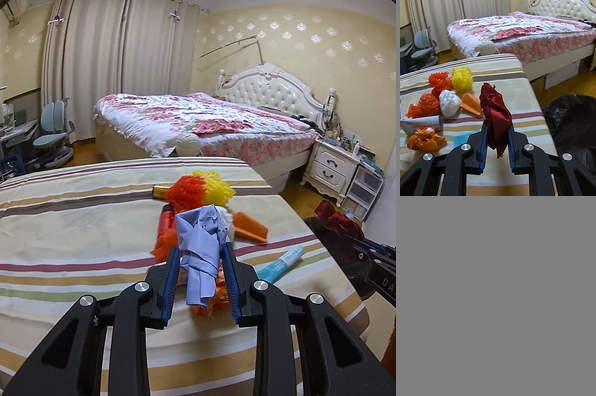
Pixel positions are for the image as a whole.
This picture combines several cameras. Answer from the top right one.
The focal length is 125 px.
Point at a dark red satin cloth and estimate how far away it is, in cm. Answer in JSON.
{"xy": [495, 112], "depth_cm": 11.1}
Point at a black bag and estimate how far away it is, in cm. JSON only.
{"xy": [586, 134], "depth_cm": 31.5}
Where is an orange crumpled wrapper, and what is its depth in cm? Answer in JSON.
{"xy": [424, 140], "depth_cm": 16.2}
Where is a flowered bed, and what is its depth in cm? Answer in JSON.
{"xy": [517, 31], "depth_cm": 79.3}
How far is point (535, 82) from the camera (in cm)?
107.5
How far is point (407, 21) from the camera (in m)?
1.87
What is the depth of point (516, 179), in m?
0.14
